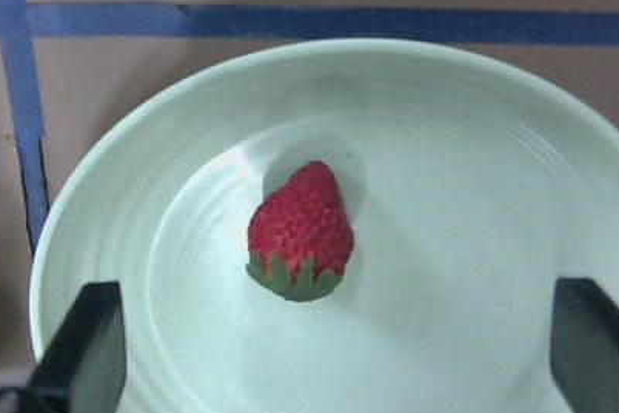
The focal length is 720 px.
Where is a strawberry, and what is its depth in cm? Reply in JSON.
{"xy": [301, 239], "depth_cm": 19.3}
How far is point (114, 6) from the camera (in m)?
0.201
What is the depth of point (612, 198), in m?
0.197
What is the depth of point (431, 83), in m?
0.188
